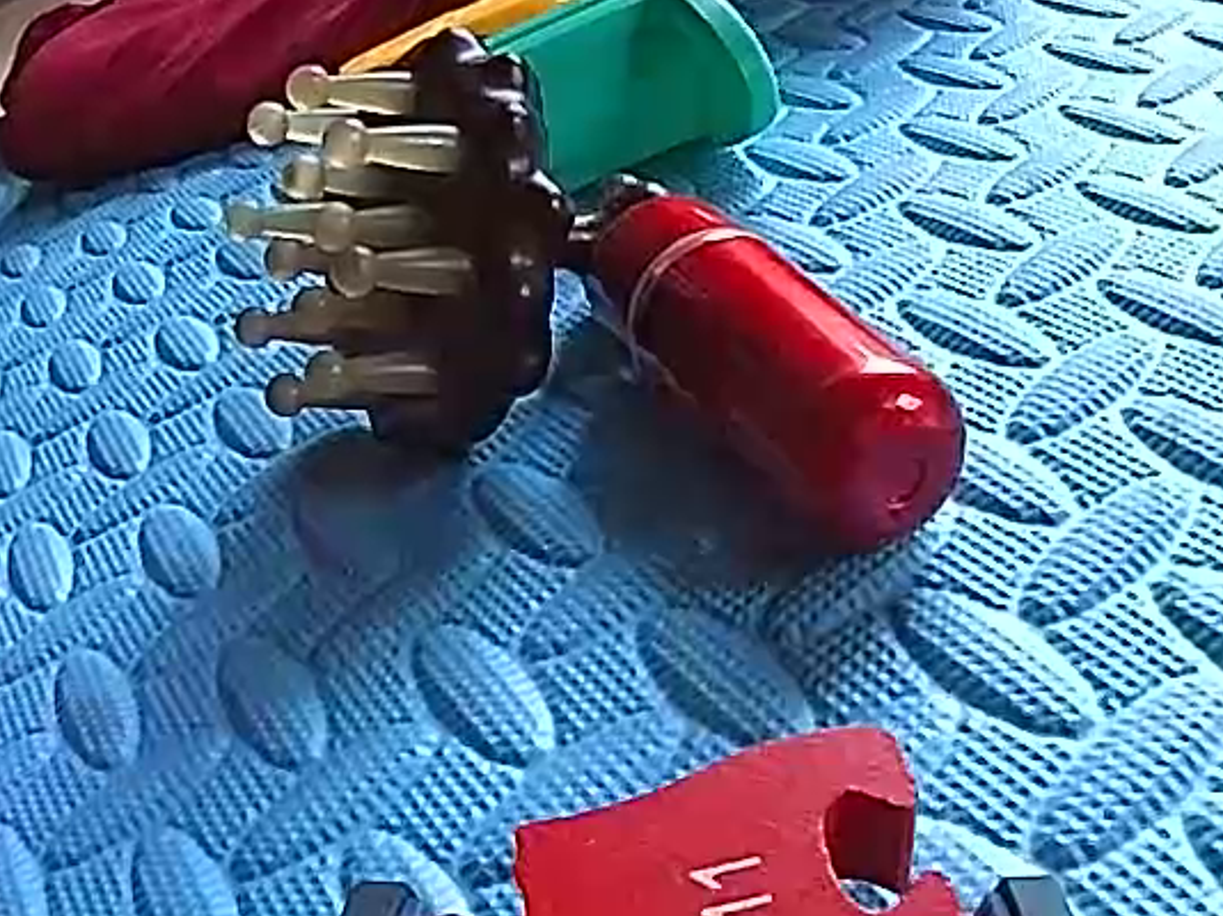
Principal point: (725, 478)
Taking the camera as the origin, where is the red cylinder? Express it as x, y, z in centimetres along x right, y down, z forward.
Answer:
[1.5, -1.6, 16.7]
